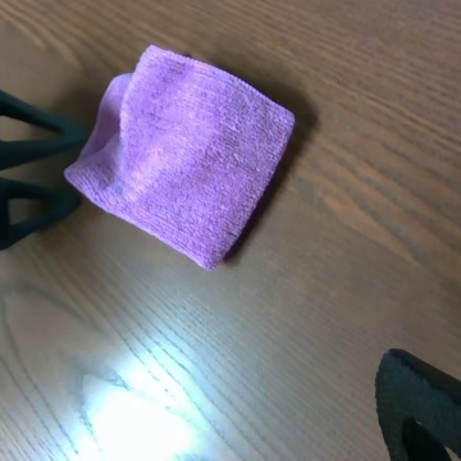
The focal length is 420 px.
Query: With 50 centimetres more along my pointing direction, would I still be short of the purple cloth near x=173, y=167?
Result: Nope.
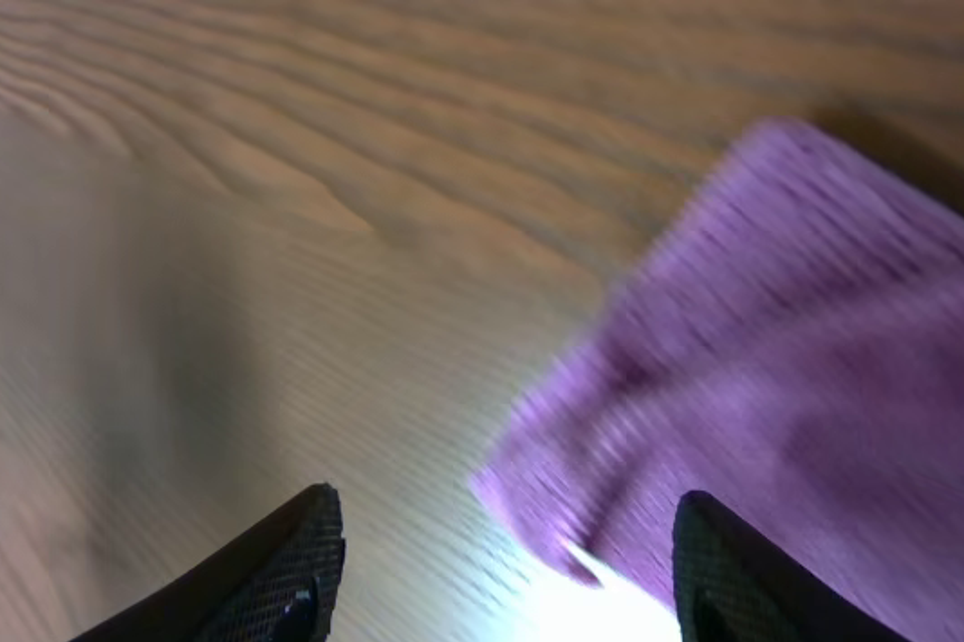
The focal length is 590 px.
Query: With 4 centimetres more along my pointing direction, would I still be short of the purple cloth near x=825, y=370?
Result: Nope.
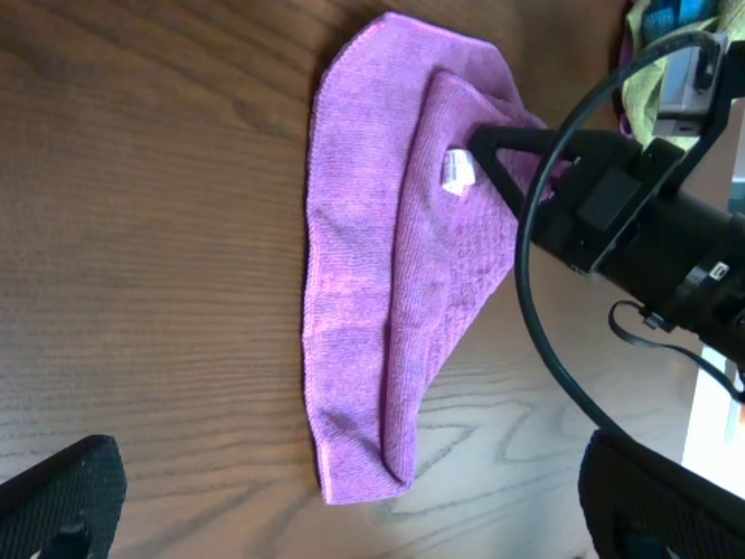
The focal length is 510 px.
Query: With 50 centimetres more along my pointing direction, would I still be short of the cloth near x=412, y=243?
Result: Nope.
